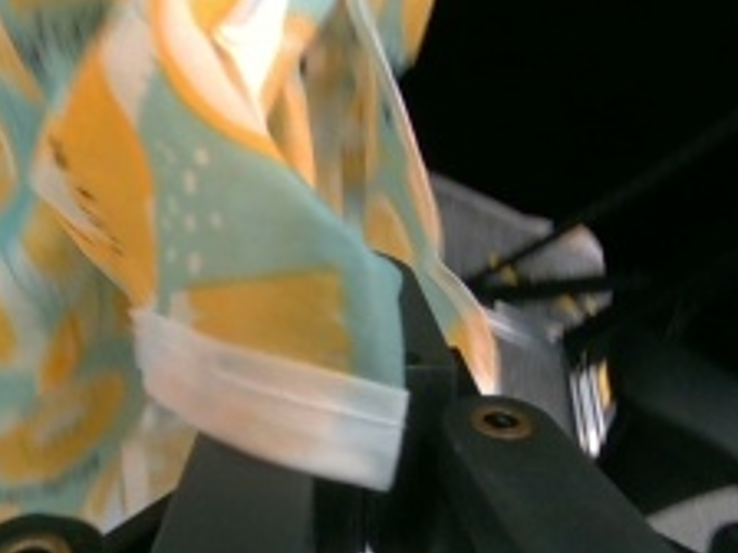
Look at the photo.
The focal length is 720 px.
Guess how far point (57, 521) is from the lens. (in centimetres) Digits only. 5.9
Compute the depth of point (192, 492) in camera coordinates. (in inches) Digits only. 2.5
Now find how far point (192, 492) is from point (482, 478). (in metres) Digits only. 0.026
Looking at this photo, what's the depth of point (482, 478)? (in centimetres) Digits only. 6.7
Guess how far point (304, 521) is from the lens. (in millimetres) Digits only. 61
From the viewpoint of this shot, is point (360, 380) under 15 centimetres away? yes
